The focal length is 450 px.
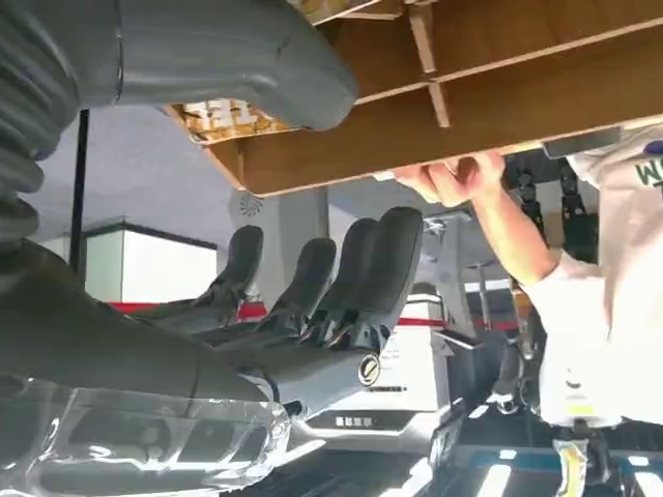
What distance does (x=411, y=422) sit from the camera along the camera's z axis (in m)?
5.296

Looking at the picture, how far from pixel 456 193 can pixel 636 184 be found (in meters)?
0.473

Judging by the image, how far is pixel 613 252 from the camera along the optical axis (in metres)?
0.733

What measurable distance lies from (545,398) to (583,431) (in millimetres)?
182

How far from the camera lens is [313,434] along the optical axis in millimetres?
5566

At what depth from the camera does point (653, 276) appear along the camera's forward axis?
2.248 ft

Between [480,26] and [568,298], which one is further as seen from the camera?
[568,298]

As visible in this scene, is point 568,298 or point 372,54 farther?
point 568,298

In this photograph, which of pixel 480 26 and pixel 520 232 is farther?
pixel 520 232

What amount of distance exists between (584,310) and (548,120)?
25.39 inches

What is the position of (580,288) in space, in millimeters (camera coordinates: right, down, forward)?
(393, 63, 693)

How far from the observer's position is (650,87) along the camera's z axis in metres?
0.156

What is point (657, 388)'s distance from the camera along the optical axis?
2.212ft

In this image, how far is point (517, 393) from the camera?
1801mm

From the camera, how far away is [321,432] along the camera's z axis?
18.207 ft

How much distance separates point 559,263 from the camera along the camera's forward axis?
2.225 ft

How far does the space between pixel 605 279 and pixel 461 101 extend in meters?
0.678

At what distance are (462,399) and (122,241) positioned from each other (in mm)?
4413

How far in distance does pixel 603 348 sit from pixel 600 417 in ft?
3.786

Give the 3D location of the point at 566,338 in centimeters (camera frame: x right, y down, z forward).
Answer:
(39.1, 14.9, 73.0)

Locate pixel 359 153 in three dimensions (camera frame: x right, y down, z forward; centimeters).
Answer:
(1.2, -3.9, 18.6)
